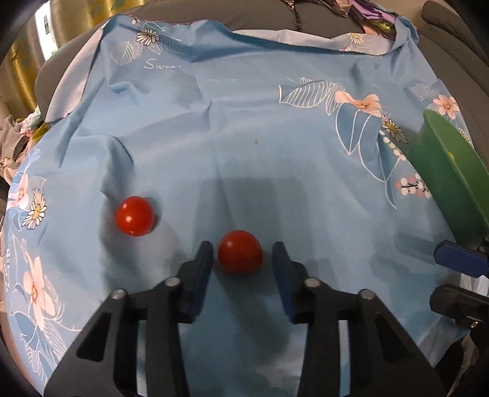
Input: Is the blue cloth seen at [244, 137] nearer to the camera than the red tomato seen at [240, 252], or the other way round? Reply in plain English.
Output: Looks like the red tomato.
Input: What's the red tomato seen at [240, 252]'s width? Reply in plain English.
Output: It's about 2.8 centimetres across.
